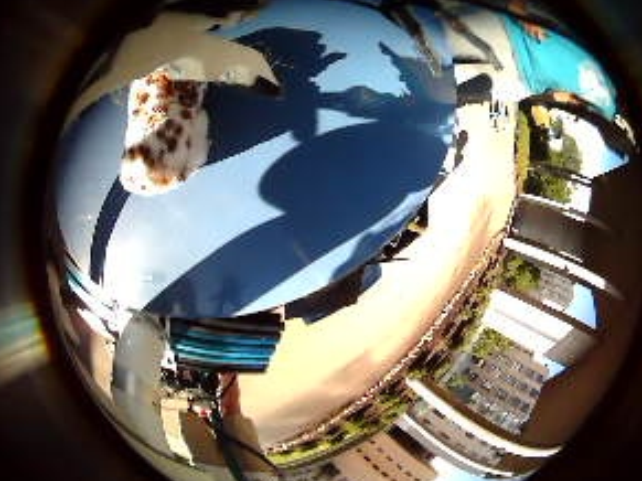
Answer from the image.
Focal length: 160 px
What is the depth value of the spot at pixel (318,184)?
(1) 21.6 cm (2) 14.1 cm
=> 1
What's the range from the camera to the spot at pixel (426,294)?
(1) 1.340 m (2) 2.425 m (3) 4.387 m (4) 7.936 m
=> 2
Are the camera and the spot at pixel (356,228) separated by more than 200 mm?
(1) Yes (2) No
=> 1
